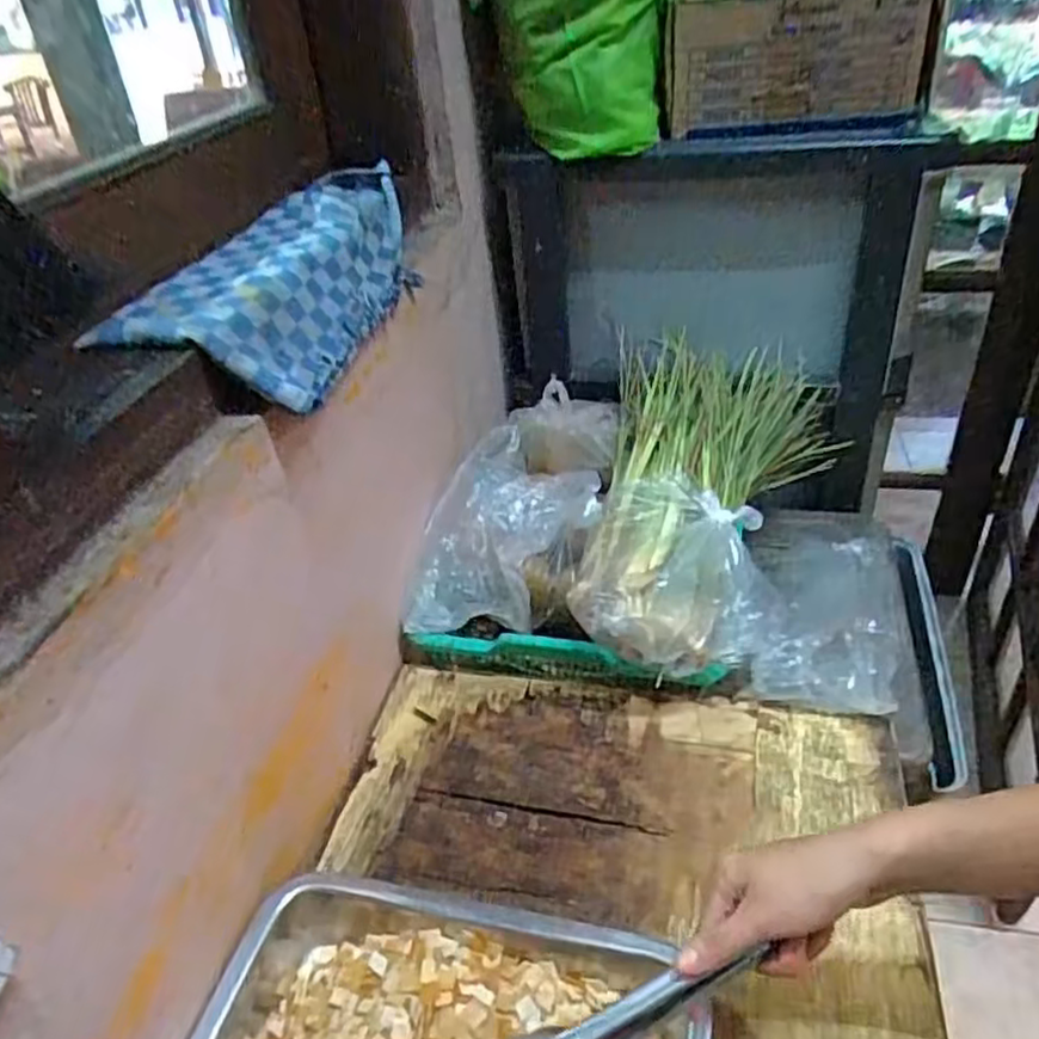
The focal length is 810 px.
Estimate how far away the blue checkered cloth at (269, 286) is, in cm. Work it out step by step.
Endpoints: (101, 347), (382, 160)
Physical size ≈ 26.4 cm
Size in the image = √((382 - 101)² + (347 - 160)²) = 338 px
Distance from the camera = focal length × physical size / size in the image = 810 × 26.4 / 338 = 63.3 cm
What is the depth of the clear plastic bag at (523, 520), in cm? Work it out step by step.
Endpoints: (554, 375), (443, 634)
Physical size ≈ 29.5 cm
Size in the image = √((554 - 443)² + (634 - 375)²) = 282 px
Distance from the camera = focal length × physical size / size in the image = 810 × 29.5 / 282 = 84.7 cm
